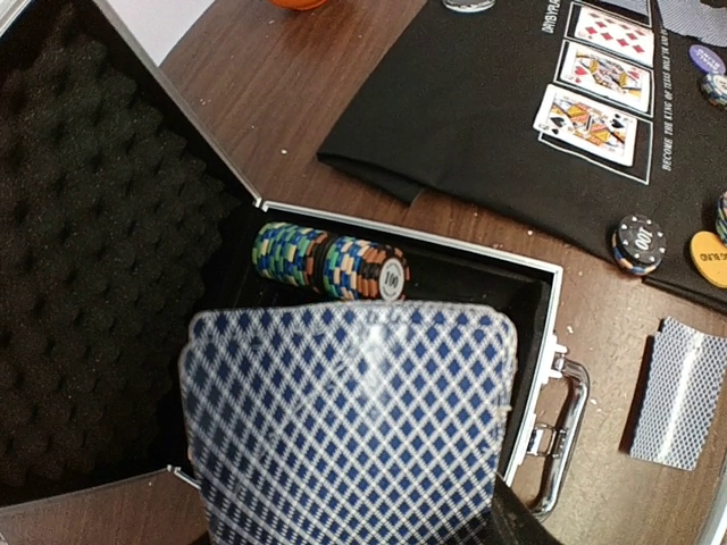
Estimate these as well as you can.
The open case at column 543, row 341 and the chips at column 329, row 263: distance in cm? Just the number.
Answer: 13.2
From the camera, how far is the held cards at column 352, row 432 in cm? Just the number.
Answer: 6.1
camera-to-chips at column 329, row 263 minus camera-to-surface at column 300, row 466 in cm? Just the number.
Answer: 16.6
